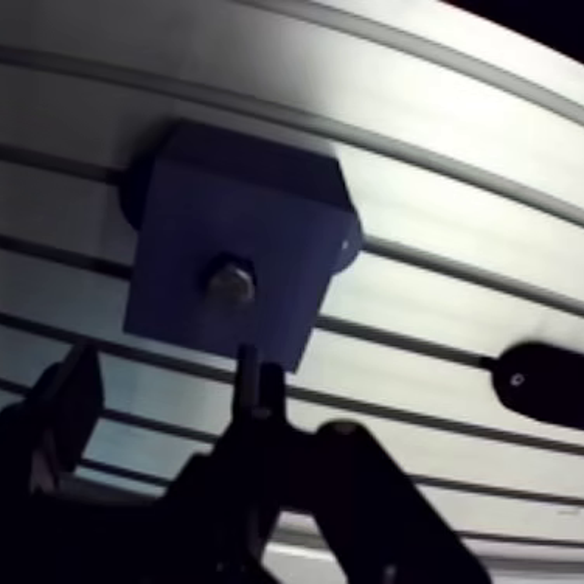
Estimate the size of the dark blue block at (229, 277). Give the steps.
Physical size ≈ 9.3 cm
Edges: (211, 351), (263, 141)
Size in the image = √((263 − 211)² + (351 − 141)²) = 216 px
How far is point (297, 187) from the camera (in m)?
0.220
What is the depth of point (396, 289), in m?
0.308
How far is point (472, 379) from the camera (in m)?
0.337
